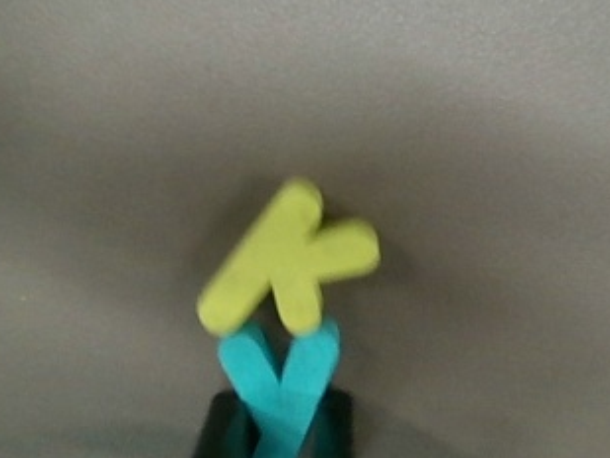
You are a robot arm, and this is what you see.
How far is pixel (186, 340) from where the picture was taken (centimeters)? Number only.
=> 15.9
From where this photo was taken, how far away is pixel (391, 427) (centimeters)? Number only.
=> 16.1
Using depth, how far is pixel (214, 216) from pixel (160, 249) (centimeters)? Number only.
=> 1.3
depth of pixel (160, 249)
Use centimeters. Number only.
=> 15.4
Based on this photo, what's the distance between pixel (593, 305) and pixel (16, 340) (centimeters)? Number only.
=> 11.7
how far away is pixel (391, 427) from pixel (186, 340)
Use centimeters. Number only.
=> 4.6
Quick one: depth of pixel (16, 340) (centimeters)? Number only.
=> 16.1
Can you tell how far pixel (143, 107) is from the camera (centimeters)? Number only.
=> 14.6
